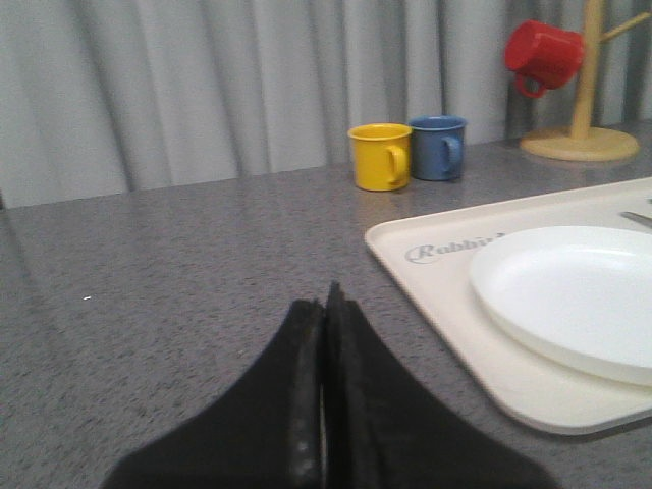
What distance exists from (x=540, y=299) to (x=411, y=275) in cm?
9.7

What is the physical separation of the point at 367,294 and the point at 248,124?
379 millimetres

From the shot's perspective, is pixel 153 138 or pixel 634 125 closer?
pixel 153 138

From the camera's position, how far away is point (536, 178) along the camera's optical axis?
1.986 feet

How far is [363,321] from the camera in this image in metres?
0.106

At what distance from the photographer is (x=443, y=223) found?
1.612ft

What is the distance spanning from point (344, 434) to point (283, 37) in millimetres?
623

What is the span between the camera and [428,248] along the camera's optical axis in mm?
451

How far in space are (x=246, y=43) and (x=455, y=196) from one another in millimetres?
328

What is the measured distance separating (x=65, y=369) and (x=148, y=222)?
258mm

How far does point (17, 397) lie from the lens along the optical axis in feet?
1.015

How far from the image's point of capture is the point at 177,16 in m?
0.602

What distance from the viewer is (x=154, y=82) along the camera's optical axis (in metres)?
0.624

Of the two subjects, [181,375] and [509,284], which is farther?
[509,284]

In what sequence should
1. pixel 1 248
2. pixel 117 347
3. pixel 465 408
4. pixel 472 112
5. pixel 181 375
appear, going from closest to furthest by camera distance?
pixel 465 408
pixel 181 375
pixel 117 347
pixel 1 248
pixel 472 112

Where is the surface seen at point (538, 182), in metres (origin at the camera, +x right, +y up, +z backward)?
(0.249, 0.046, -0.590)

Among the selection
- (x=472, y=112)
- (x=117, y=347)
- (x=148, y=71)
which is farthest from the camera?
(x=472, y=112)

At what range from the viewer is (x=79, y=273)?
0.462m

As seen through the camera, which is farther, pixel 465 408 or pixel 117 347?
pixel 117 347

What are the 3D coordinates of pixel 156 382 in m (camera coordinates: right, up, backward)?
(-0.106, -0.100, -0.313)

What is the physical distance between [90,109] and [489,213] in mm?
483

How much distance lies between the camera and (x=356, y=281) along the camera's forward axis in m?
0.409

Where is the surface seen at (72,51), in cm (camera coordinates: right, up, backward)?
(-29.5, 19.8, -58.6)
